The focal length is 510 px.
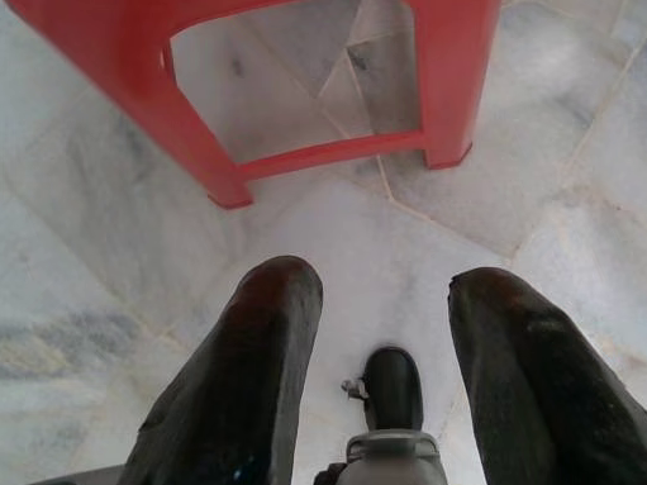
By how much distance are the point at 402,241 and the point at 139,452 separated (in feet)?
1.980

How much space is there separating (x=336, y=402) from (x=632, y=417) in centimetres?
62.3

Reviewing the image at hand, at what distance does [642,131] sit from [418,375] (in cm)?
42.4

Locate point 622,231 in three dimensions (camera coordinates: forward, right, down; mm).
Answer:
(630, 380, -14)

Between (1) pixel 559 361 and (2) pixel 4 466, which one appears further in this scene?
(2) pixel 4 466

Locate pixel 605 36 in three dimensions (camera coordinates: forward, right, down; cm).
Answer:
(64.2, 36.2, -26.5)

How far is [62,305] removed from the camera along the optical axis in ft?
2.325

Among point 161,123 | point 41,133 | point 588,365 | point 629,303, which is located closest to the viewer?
point 588,365

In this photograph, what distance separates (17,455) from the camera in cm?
71.1

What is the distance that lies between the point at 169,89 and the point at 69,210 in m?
0.444

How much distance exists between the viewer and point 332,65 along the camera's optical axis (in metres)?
0.675

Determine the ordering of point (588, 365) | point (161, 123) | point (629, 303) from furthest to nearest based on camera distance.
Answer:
point (629, 303)
point (161, 123)
point (588, 365)

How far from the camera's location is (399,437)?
14.16 inches

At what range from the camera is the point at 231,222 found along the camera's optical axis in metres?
0.682

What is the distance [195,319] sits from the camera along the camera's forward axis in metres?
0.683

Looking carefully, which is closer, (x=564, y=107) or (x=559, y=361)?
(x=559, y=361)

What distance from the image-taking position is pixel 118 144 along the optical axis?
2.319ft

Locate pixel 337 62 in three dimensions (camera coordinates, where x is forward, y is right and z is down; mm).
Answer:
(675, 17, -235)

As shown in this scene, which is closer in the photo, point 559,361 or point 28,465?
point 559,361

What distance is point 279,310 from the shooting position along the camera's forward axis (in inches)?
2.97

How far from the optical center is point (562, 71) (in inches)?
25.44

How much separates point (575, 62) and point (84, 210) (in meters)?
0.681

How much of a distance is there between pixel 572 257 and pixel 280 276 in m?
0.636
